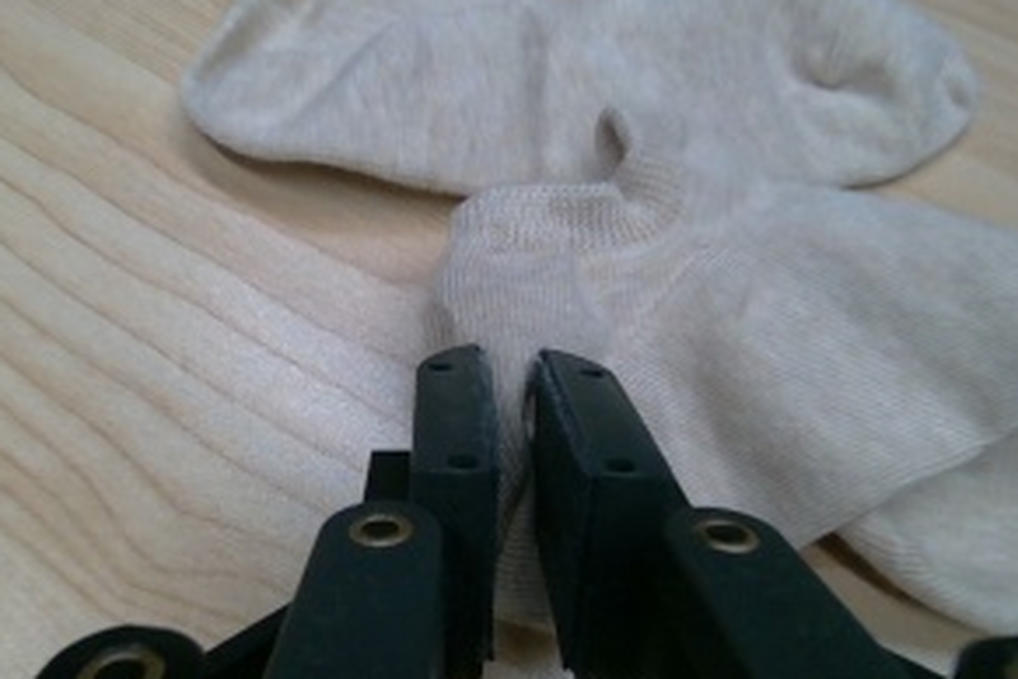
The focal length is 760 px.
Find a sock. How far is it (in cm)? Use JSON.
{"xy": [428, 78], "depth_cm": 14.3}
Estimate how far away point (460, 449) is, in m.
0.077
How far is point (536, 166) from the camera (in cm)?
14.4
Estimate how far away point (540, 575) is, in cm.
9.4
